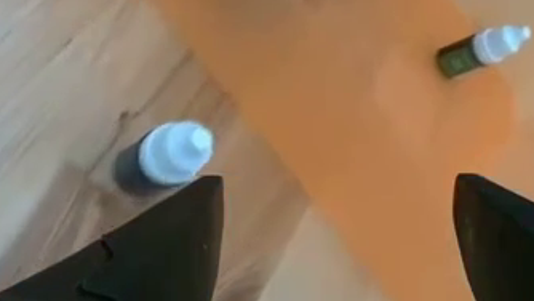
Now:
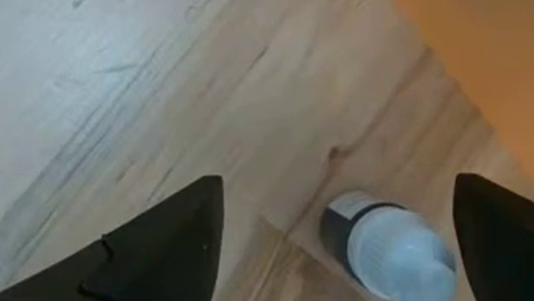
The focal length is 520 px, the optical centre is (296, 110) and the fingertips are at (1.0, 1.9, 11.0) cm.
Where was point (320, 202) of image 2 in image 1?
[113, 150]
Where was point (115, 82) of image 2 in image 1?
out of view
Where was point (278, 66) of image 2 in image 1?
[79, 53]
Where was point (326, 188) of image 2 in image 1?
[118, 141]
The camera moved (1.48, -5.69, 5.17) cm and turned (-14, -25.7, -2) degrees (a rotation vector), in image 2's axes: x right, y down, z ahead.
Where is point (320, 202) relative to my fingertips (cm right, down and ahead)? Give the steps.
Same point in image 1: (113, 150)
Lens distortion: small
With the camera's turn undone = (113, 150) rotated by (14, 25.7, 2) degrees = (355, 19)
Shift in y = 19 - 202 = -183 px
Pixels from centre = 19 - 110 = -91 px
Depth = (focal length * move down - pixels from centre * move ahead) / shift = (520 * (-5.69) - (-91) * 5.17) / (-183) = (-2958.8 - (-470.47)) / (-183) = -2488.33 / (-183) = 13.6 cm
Right of the camera = (x - centre x) * depth / focal length = (320 - 296) * 13.6 / 520 = 0.6 cm
Down from the camera = (y - centre y) * depth / focal length = (202 - 110) * 13.6 / 520 = 2.4 cm
From the fingertips = (right, down, depth) - fingertips = (0.6, 2.4, 13.6) - (1.0, 1.9, 11.0) = (-0.4, 0.5, 2.6) cm
Between the fingers? no
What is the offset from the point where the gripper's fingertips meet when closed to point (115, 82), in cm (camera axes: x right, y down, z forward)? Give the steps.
Same point in image 1: out of view, so can't triangulate
Depth ~ 12.8 cm
Right of the camera = (x - centre x) * depth / focal length = (115 - 296) * 12.8 / 520 = -4.5 cm
Down from the camera = (y - centre y) * depth / focal length = (82 - 110) * 12.8 / 520 = -0.7 cm
From the fingertips = (right, down, depth) - fingertips = (-4.5, -0.7, 12.8) - (1.0, 1.9, 11.0) = (-5.5, -2.6, 1.8) cm
Between the fingers? no
